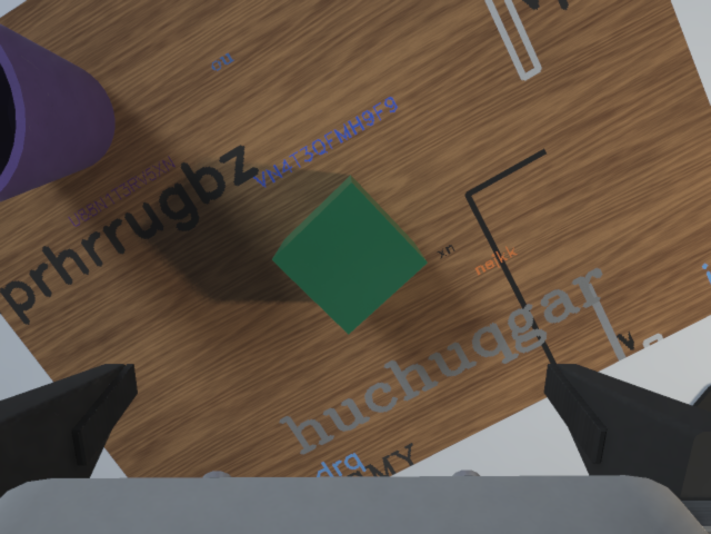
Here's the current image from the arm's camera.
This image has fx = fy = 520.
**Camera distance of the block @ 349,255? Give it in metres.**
About 0.223 m

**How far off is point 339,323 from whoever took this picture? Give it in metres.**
About 0.230 m

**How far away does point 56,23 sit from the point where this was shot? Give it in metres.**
About 0.243 m

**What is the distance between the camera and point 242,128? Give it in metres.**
About 0.255 m

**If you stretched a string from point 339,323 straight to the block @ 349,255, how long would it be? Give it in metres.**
About 0.031 m

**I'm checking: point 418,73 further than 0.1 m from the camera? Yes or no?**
Yes

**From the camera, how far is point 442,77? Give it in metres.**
About 0.251 m

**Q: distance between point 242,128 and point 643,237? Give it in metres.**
About 0.214 m

